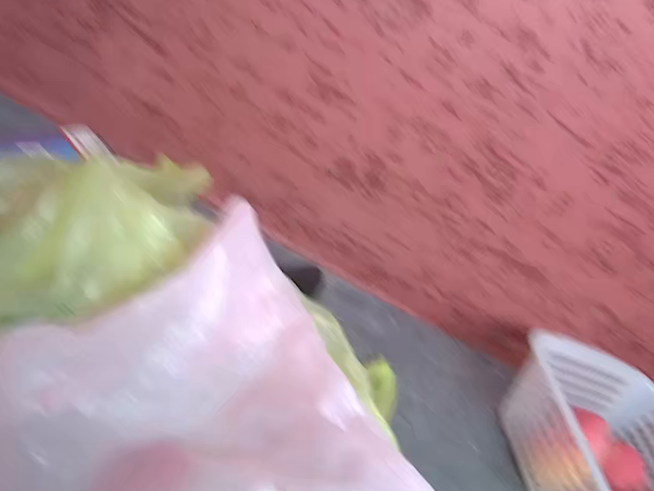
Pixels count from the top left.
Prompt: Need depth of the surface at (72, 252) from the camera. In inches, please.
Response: Around 12.5 in

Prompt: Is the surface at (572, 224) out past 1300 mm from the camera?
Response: No

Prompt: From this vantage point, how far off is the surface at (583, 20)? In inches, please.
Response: Around 18.5 in

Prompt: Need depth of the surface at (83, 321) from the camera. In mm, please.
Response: Around 322 mm

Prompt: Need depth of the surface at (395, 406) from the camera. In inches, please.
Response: Around 20.4 in

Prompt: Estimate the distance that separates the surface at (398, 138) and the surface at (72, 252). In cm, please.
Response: Around 34.0 cm

